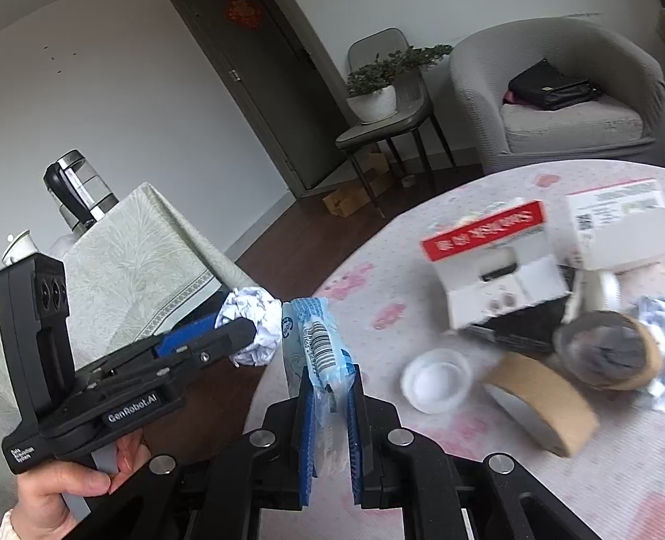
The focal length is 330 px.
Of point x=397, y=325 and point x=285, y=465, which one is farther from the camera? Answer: Point x=397, y=325.
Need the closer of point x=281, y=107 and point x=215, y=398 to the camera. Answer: Point x=215, y=398.
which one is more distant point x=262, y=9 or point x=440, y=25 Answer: Point x=262, y=9.
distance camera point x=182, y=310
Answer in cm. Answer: 65 cm.
